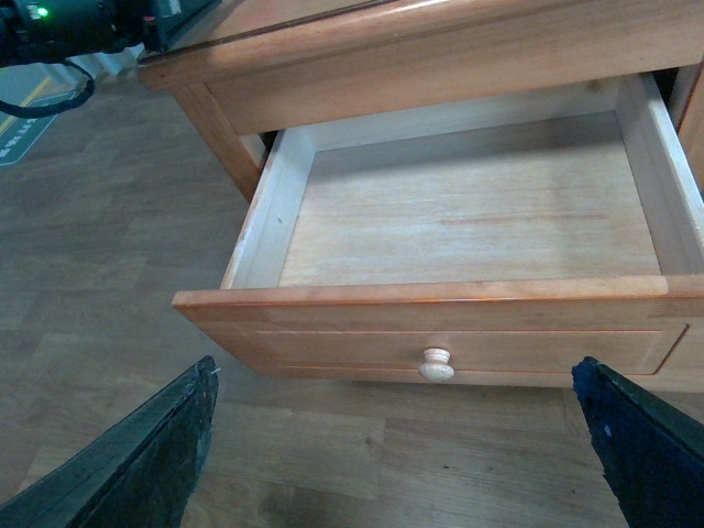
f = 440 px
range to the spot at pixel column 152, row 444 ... 0.072 metres
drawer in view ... YES
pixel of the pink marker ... no pink marker visible
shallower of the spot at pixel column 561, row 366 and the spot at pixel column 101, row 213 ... the spot at pixel column 561, row 366
